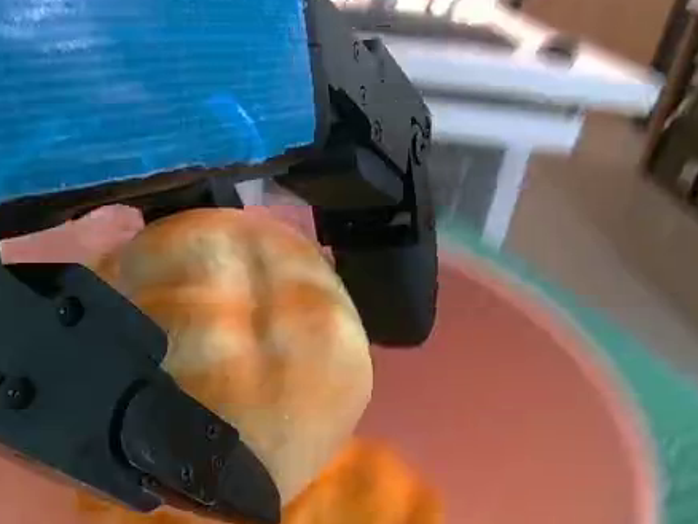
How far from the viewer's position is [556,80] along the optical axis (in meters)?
1.003

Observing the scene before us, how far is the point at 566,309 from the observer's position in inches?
15.84

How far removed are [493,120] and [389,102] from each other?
36.81 inches

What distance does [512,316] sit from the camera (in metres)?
0.217

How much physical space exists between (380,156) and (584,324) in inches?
11.61

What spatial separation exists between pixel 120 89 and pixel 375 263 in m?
0.100

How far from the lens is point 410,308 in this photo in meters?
0.162

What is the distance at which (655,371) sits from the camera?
354 millimetres

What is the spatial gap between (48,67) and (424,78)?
988mm

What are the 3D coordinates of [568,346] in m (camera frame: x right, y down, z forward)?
(0.070, 0.027, 0.202)

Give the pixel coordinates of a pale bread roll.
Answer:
[243,336]

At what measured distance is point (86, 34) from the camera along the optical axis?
6.1 centimetres

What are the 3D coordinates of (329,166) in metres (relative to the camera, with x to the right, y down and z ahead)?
(-0.004, -0.020, 0.130)

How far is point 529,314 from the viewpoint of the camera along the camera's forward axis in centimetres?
21.4

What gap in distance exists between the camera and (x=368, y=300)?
16.3cm
